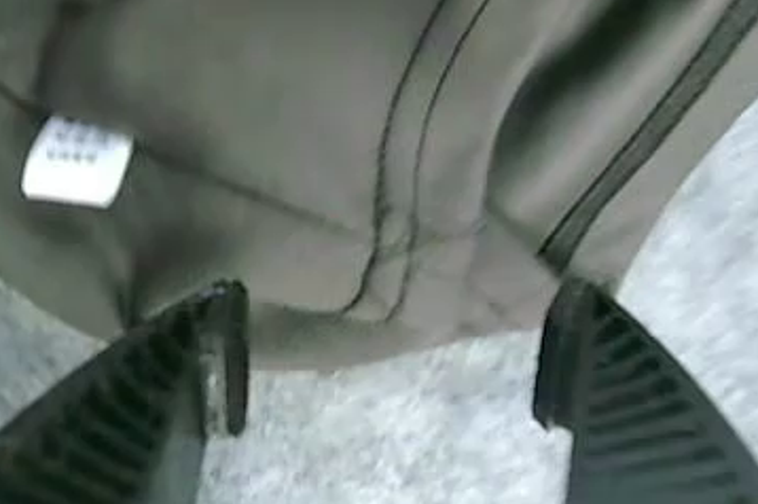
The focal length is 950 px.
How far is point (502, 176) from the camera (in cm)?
16.4
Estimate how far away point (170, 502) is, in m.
0.099
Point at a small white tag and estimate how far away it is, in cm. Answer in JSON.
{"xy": [79, 159], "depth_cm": 15.6}
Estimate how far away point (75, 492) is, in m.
0.088
